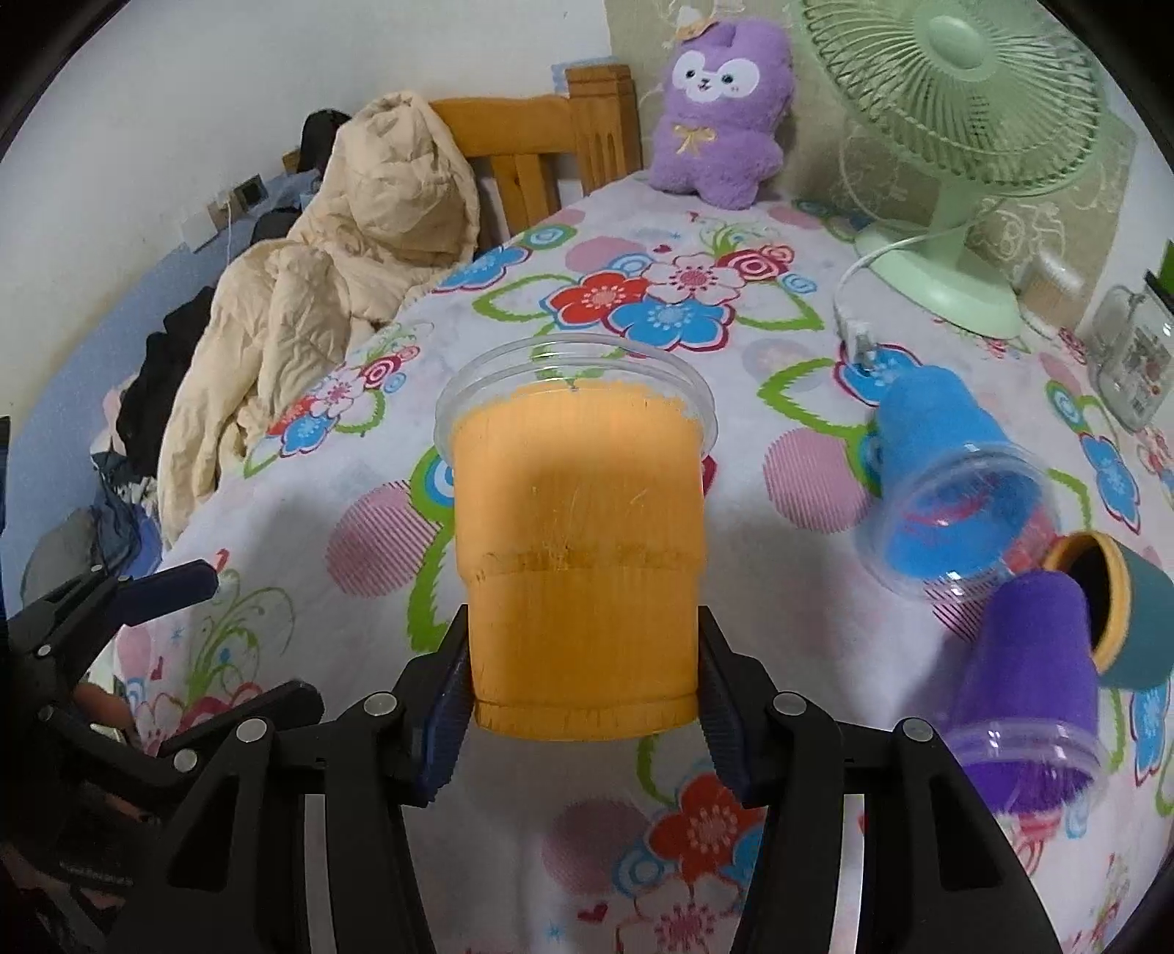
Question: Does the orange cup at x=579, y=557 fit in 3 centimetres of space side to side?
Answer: no

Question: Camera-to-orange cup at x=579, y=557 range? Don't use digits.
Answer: nine centimetres

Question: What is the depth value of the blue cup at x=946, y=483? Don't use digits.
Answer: eleven centimetres

